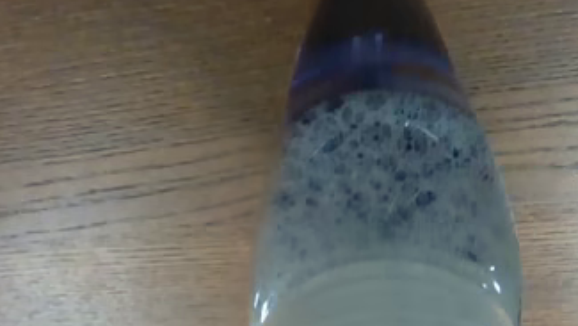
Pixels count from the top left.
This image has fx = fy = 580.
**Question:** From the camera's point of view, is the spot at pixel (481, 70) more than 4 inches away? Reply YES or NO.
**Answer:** YES.

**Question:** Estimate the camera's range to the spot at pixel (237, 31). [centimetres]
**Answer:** Approximately 18.2 centimetres.

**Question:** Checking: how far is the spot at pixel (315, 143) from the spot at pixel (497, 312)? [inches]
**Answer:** Approximately 1.5 inches.

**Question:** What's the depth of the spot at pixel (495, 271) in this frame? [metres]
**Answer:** Approximately 0.085 metres.

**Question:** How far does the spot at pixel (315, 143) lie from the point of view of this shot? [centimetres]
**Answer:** Approximately 9.0 centimetres.

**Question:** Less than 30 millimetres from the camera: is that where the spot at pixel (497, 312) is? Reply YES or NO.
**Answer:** NO.

